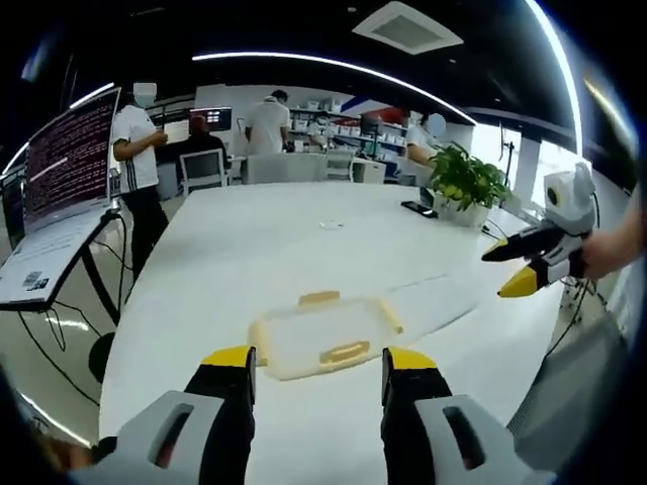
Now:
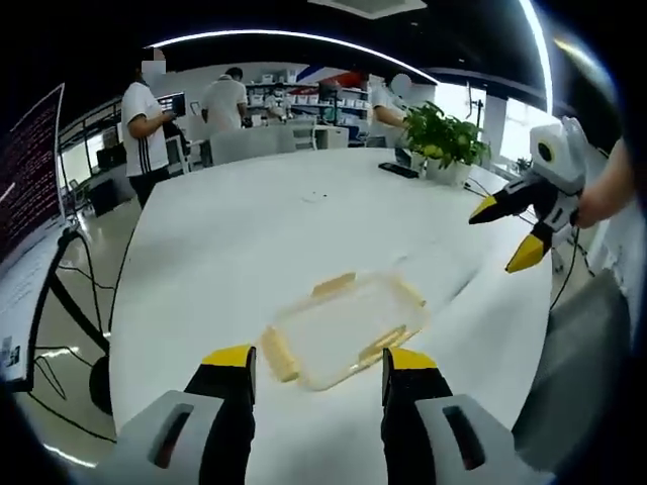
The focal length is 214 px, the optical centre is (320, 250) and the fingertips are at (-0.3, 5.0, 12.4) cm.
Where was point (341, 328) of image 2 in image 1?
[315, 335]
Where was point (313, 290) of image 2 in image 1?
[299, 300]
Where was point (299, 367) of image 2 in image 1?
[271, 358]
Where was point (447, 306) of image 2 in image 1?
[425, 336]
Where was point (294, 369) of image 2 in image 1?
[265, 357]
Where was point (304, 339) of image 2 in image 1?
[281, 337]
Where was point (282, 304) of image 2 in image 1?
[272, 307]
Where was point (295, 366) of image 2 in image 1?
[267, 355]
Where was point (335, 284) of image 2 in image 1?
[319, 297]
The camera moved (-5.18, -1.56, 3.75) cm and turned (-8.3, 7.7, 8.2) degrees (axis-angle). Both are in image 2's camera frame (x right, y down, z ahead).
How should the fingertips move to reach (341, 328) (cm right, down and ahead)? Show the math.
In image 1: (315, 335)
Lens distortion: small
With the camera's turn undone = (315, 335) rotated by (8.3, -7.7, -8.2) degrees = (297, 303)
Shift in x = 297 − 341 = -44 px
Pixels from centre = 297 − 320 = -23 px
Depth = (focal length × move right − pixels from centre × move ahead) / shift = (214 × (-5.18) − (-23) × 3.75) / (-44) = (-1108.52 − (-86.25)) / (-44) = -1022.27 / (-44) = 23.2 cm
Right of the camera ≈ 2.4 cm
Down from the camera ≈ 8.9 cm
Offset = (right, down, depth) − fingertips = (2.4, 8.9, 23.2) − (-0.3, 5.0, 12.4) = (2.7, 3.9, 10.8) cm
Between the fingers? no
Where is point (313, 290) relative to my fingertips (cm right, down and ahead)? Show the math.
In image 1: (299, 300)
Lens distortion: small
With the camera's turn undone = (299, 300) rotated by (8.3, -7.7, -8.2) degrees = (276, 273)
Shift in x = 276 − 313 = -37 px
Pixels from centre = 276 − 320 = -44 px
Depth = (focal length × move right − pixels from centre × move ahead) / shift = (214 × (-5.18) − (-44) × 3.75) / (-37) = (-1108.52 − (-165)) / (-37) = -943.52 / (-37) = 25.5 cm
Right of the camera = (x − centre x) × depth / focal length = (313 − 320) × 25.5 / 214 = -0.8 cm
Down from the camera = (y − centre y) × depth / focal length = (290 − 250) × 25.5 / 214 = 4.8 cm
Offset = (right, down, depth) − fingertips = (-0.8, 4.8, 25.5) − (-0.3, 5.0, 12.4) = (-0.5, -0.2, 13.1) cm
Between the fingers? no
